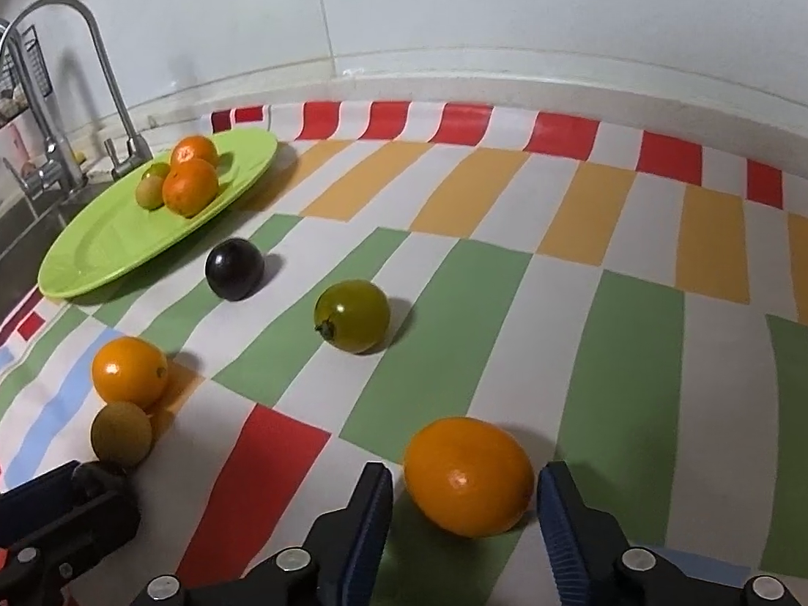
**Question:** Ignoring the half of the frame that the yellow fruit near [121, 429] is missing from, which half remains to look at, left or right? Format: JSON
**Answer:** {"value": "left"}

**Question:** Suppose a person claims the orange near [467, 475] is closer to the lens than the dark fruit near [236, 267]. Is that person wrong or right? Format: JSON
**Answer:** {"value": "right"}

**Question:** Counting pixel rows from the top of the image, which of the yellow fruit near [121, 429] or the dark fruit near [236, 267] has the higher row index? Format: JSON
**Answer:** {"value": "the yellow fruit"}

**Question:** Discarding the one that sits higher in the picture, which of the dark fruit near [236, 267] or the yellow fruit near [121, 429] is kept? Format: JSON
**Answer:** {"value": "the yellow fruit"}

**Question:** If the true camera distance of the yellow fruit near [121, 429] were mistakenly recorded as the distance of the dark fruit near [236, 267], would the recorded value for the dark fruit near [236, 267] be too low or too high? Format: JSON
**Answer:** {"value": "too low"}

